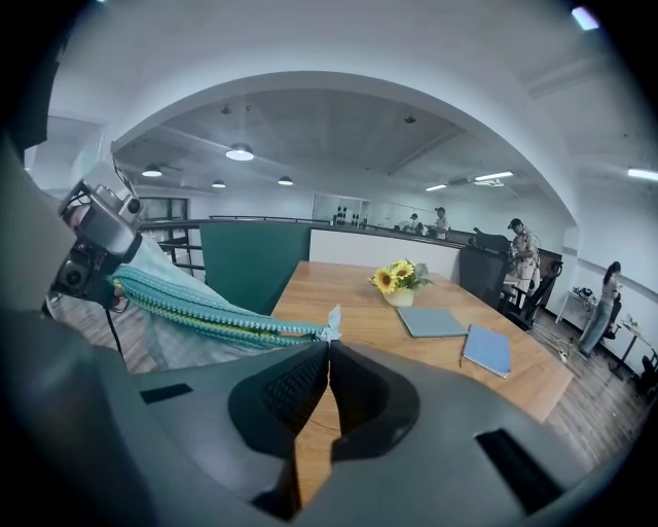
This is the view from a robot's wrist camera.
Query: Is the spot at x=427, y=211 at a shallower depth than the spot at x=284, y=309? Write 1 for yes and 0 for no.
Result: 0
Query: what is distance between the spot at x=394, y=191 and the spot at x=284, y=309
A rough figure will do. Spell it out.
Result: Five hundred ninety-eight centimetres.
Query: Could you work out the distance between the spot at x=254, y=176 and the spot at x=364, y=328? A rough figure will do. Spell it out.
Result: Six hundred eighteen centimetres.
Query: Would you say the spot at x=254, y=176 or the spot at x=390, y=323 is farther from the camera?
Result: The spot at x=254, y=176.
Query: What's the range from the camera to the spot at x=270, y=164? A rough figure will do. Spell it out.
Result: Four hundred twenty-five centimetres.
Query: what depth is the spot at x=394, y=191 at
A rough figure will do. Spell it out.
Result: Five hundred fifteen centimetres.
